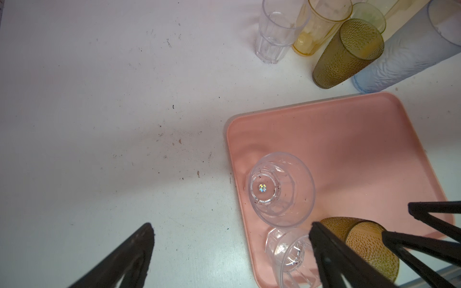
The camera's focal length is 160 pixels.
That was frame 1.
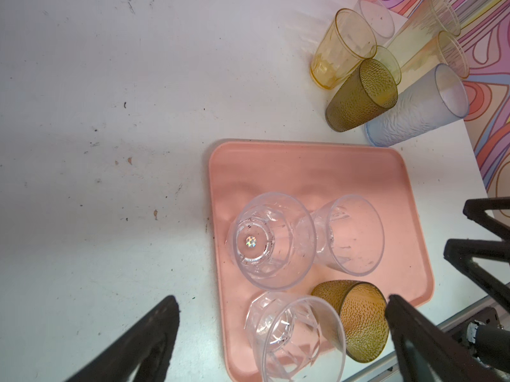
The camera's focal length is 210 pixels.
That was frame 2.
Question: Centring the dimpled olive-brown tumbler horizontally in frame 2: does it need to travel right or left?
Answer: left

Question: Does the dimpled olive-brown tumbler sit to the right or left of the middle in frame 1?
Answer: right

